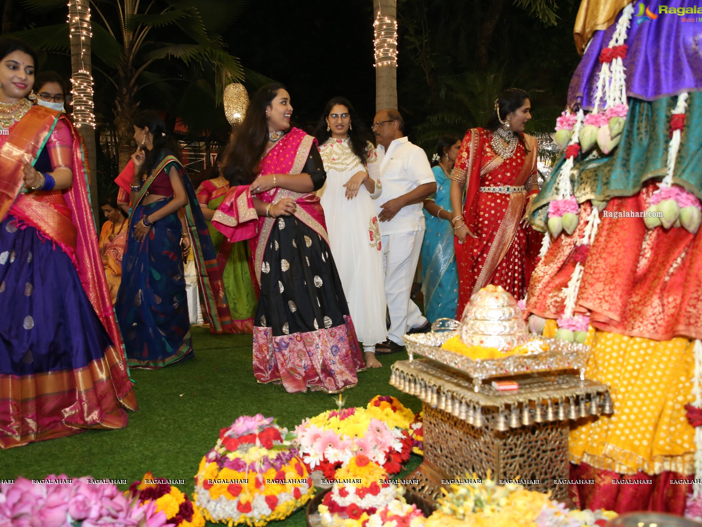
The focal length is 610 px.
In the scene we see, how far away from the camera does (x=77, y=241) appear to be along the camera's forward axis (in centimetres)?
326

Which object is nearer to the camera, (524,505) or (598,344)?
(524,505)

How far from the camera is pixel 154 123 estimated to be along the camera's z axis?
473 cm

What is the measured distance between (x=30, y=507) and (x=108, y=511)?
8.0 inches

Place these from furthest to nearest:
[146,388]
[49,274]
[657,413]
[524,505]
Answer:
[146,388] → [49,274] → [657,413] → [524,505]

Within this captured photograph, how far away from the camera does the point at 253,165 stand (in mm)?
3856

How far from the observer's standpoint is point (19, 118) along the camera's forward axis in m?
3.08

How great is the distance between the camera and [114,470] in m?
2.63

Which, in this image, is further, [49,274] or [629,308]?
[49,274]

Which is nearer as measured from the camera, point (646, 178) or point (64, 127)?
point (646, 178)

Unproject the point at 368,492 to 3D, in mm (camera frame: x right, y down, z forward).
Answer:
(56, 740, 1973)

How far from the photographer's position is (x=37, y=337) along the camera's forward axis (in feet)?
9.84

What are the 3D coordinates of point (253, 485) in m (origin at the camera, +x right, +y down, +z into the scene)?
(-0.34, 0.77, 2.11)

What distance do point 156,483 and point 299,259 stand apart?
6.41 feet

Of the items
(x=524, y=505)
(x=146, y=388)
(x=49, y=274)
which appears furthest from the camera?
(x=146, y=388)

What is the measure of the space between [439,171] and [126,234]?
124 inches

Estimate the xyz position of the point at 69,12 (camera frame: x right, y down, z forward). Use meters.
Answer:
(-3.48, -3.09, 7.45)

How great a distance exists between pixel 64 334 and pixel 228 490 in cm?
150

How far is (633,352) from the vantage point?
6.49 feet

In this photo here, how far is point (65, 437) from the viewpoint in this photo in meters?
3.06

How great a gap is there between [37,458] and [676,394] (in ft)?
8.73

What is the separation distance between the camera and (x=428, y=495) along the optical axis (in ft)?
6.98

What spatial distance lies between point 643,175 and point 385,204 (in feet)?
9.25
